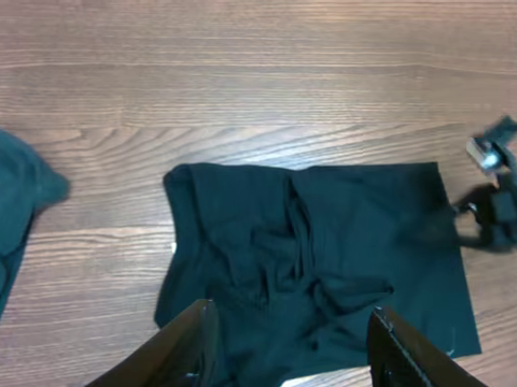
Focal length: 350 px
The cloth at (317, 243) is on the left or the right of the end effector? right
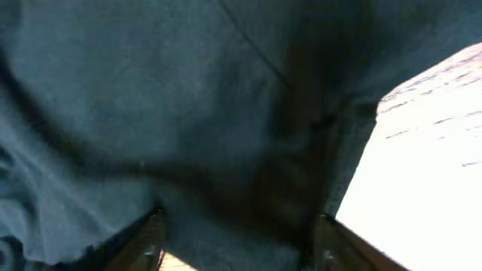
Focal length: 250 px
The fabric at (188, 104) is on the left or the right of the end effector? left
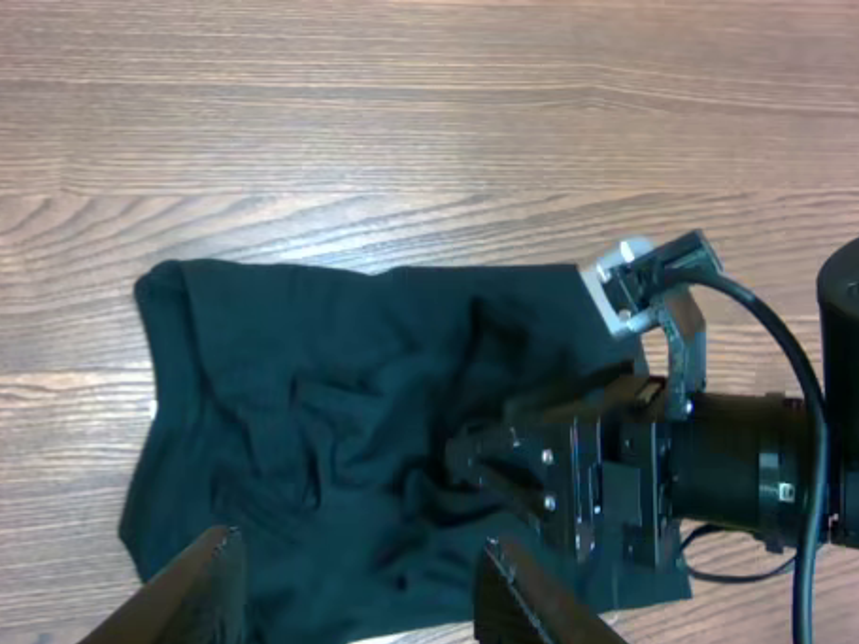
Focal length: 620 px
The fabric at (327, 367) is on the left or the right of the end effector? left
